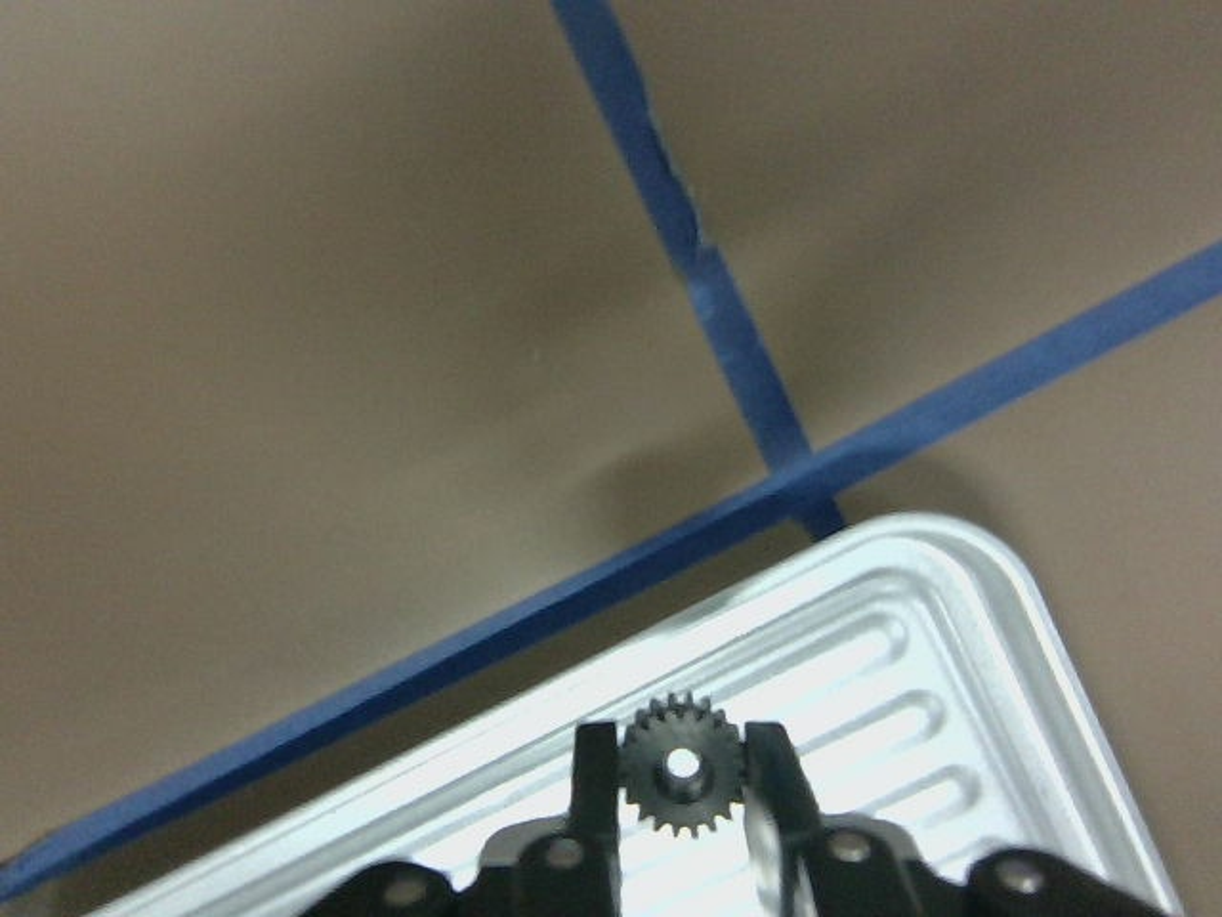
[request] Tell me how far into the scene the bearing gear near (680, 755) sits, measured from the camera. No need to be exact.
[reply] Roughly 15 cm from the viewpoint.
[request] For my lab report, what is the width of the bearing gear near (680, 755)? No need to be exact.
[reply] Close to 2 cm.
